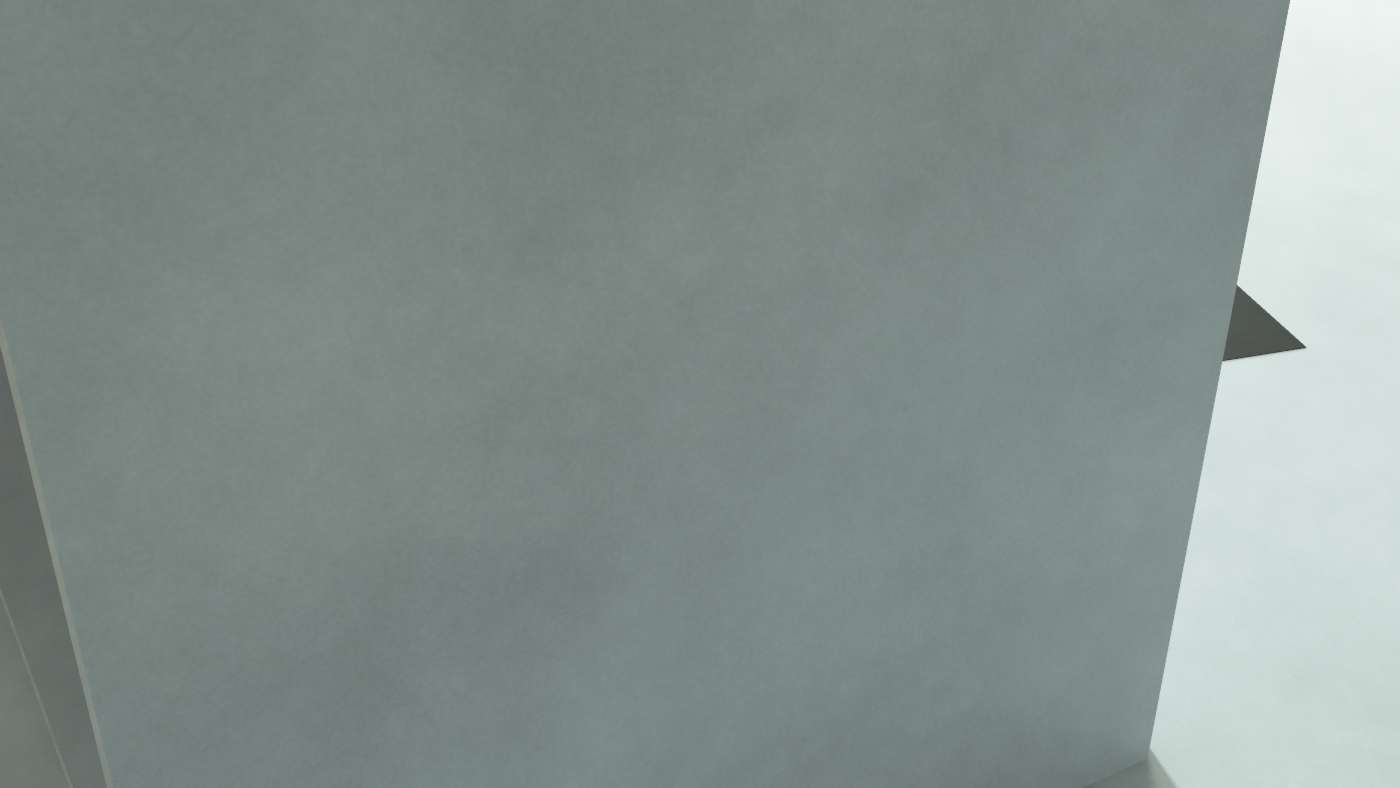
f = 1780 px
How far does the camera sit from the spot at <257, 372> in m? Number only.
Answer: 0.228
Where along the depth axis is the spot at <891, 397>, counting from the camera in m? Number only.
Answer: 0.289
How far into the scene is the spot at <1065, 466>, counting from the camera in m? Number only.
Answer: 0.319
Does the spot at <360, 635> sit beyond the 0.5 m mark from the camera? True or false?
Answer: false
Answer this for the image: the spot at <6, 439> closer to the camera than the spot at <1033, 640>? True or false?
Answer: false
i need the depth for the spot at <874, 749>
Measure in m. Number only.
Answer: 0.331
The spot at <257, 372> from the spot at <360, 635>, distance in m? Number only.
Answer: 0.048
